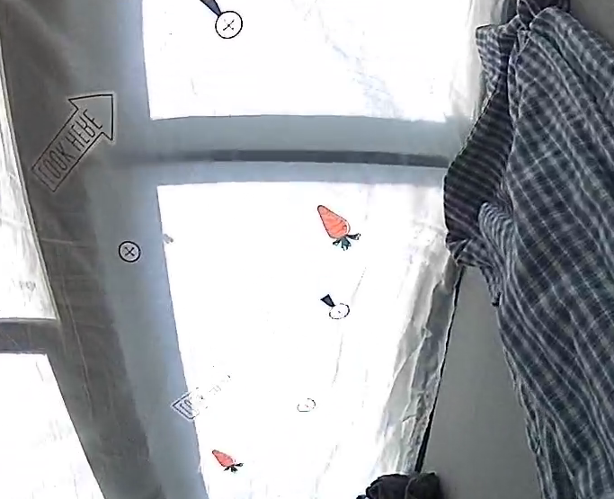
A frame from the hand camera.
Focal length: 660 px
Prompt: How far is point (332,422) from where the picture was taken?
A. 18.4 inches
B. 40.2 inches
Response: B. 40.2 inches

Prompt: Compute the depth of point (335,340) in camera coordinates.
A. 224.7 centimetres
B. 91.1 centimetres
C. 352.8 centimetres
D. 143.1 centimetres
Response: B. 91.1 centimetres

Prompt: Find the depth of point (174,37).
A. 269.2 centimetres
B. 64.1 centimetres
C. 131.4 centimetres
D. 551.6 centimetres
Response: B. 64.1 centimetres

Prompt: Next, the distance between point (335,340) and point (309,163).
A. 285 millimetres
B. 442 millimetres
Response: A. 285 millimetres

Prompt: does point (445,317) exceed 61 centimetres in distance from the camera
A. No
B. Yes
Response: B. Yes

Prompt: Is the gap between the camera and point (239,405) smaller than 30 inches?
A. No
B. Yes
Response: A. No

